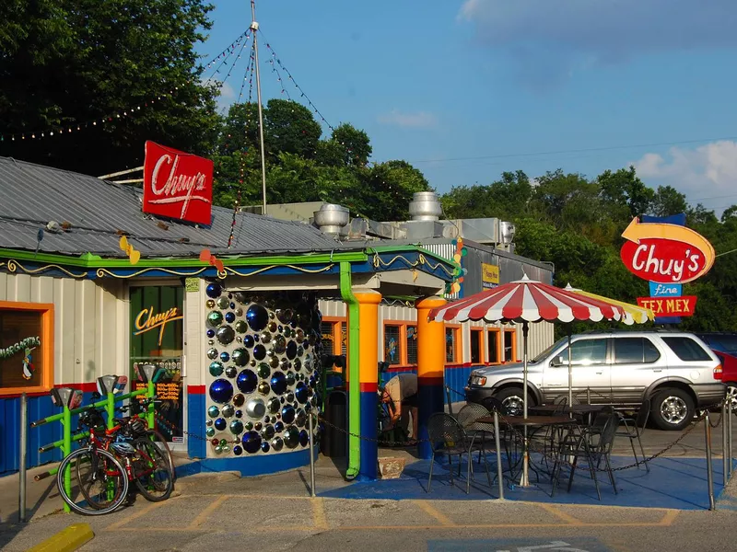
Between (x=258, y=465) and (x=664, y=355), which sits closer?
(x=258, y=465)

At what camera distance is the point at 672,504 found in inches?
389

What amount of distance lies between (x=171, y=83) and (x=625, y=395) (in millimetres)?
17012

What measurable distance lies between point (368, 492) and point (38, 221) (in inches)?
231

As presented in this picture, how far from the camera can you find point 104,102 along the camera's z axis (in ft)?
89.5

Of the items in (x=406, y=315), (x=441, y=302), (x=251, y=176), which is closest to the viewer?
(x=441, y=302)

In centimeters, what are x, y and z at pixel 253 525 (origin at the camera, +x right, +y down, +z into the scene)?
(-113, 246, 908)

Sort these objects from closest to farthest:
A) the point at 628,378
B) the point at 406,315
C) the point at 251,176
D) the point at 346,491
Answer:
the point at 346,491
the point at 628,378
the point at 406,315
the point at 251,176

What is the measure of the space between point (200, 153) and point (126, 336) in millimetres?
19837

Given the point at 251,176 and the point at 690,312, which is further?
the point at 251,176

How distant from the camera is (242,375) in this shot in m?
12.2

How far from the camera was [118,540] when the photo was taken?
8516 mm

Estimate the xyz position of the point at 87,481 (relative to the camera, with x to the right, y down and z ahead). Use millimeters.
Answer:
(-2937, 2149, 9648)

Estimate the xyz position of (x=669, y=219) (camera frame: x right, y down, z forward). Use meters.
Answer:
(8.70, -1.64, 26.75)

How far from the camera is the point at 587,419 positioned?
1461cm

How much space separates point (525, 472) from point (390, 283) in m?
3.17

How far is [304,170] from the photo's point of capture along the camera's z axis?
4625 cm

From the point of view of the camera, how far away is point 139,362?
12.6 metres

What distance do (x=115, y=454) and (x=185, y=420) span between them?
2.33m

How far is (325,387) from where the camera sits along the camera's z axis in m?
14.7

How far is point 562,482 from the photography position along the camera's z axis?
11375mm

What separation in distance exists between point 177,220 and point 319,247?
5.37 meters
